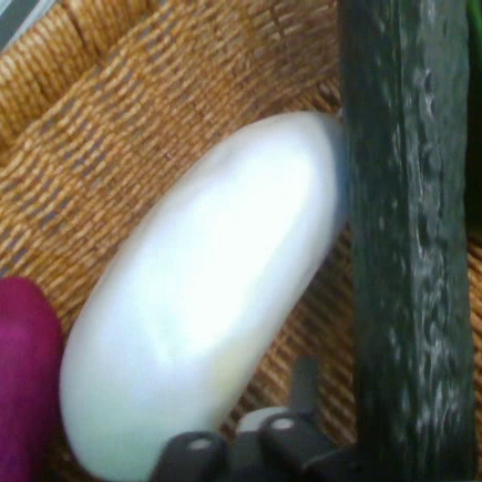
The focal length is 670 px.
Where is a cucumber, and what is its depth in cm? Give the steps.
Pixel: (402, 49)
Edges: (352, 243), (465, 240)
Apparent span = sqrt((465 - 352)**2 + (243 - 240)**2) = 113 px
True span ~ 3.4 cm
Depth = focal length * true span / apparent span = 670 * 3.4 / 113 = 20.2 cm
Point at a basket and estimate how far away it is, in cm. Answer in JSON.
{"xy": [88, 119], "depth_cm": 23.4}
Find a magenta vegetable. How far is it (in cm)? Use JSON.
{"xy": [11, 324], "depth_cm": 20.3}
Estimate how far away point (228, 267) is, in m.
0.199
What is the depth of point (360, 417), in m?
0.201
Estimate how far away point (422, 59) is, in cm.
19.1
